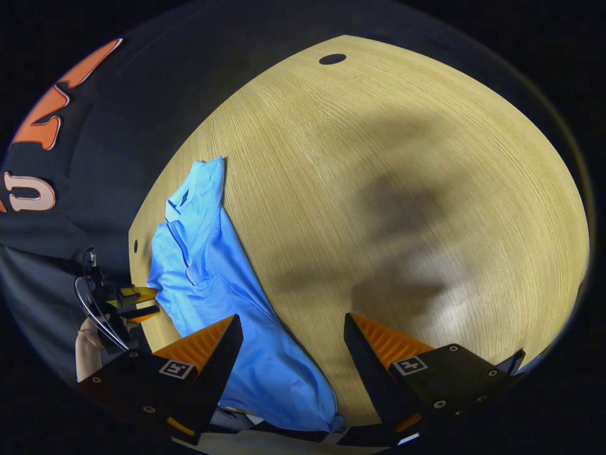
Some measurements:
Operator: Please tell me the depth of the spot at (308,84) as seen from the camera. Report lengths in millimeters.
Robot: ~246 millimetres
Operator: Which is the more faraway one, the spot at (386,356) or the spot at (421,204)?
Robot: the spot at (421,204)
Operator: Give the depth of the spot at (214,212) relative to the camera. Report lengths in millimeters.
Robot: ~270 millimetres
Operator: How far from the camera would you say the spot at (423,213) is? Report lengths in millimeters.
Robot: ~148 millimetres
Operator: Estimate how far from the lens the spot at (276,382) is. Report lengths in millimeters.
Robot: ~180 millimetres
